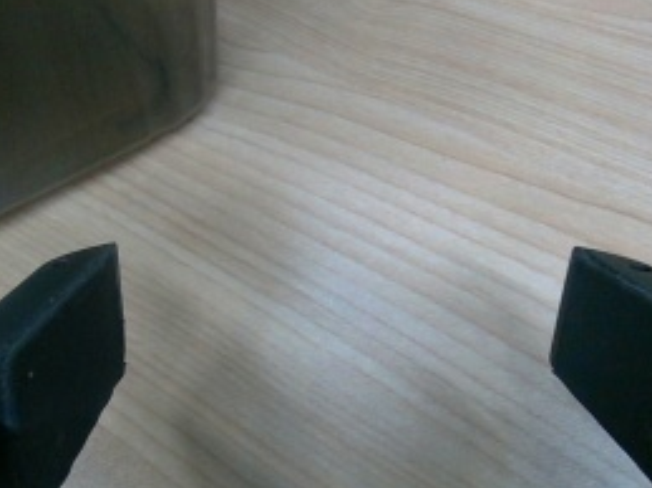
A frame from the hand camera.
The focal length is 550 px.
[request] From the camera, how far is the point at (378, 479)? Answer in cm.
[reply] The depth is 10.9 cm.
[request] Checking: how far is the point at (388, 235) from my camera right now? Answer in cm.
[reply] I'd say 14.2 cm.
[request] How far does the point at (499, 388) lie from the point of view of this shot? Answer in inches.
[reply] Close to 4.8 in.
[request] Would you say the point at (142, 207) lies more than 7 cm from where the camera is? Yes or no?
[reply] yes
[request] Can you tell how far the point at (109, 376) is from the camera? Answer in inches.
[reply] 3.3 in.
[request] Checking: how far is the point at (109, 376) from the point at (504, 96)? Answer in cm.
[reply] My estimate is 14.1 cm.
